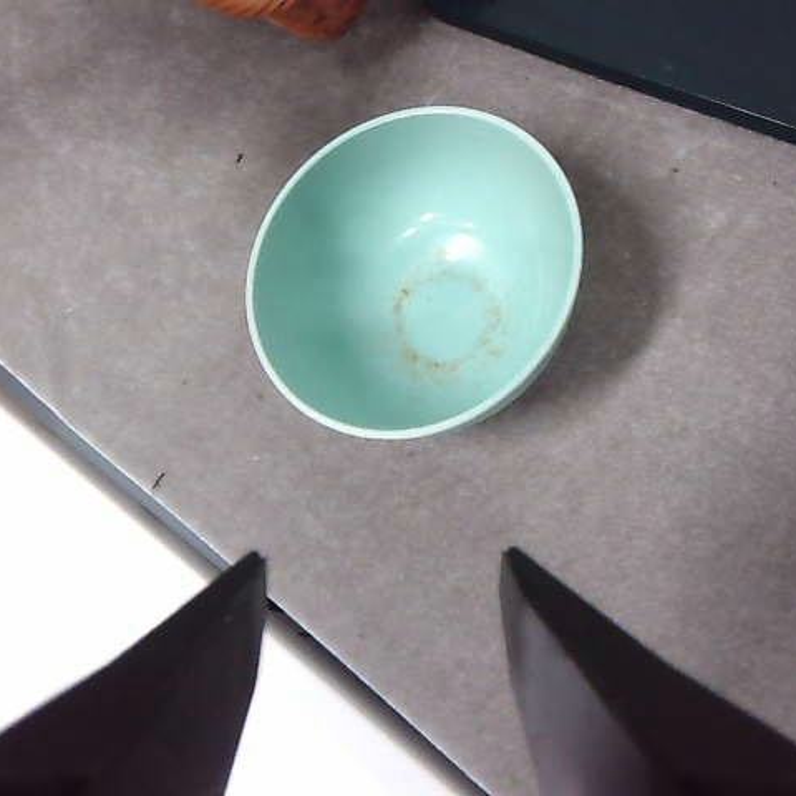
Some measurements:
<question>How much left-right adjustment before the fingers are lined up with the flat black tray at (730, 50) in centimetres? Digits only. Count right as positive.</question>
<answer>13.2</answer>
<question>How much left-right adjustment before the fingers are lined up with the teal-green bowl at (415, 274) in centimetres? Digits only. Positive means right.</question>
<answer>1.4</answer>
<question>How much more must the gripper move forward for its fingers to be level with the flat black tray in centimetres? Digits only.</question>
<answer>20.7</answer>
<question>Please estimate how far the teal-green bowl lies ahead of the gripper tips along its pointing axis. [centimetres] Digits only.</question>
<answer>20.2</answer>
<question>How far is the teal-green bowl from the tool's pointing line, up or down, in the wrist camera image in centimetres? Digits only. Use signs: + is down.</question>
<answer>-0.7</answer>
